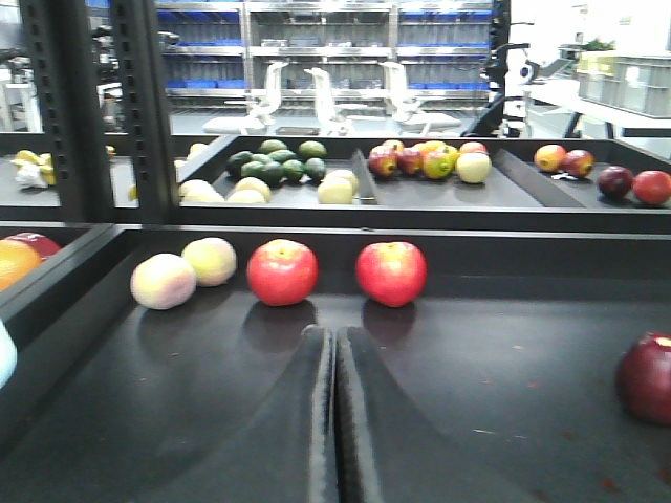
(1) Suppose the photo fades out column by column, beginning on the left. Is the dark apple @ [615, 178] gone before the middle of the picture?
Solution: no
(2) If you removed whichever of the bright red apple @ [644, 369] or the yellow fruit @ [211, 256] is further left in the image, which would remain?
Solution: the bright red apple
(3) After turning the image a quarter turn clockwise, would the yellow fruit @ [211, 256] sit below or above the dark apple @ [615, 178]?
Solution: above
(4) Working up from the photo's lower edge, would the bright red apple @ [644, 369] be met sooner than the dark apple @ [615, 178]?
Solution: yes
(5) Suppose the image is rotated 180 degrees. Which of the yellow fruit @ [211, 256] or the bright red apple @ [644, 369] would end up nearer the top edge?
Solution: the bright red apple
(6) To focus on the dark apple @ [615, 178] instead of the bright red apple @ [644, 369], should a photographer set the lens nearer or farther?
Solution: farther
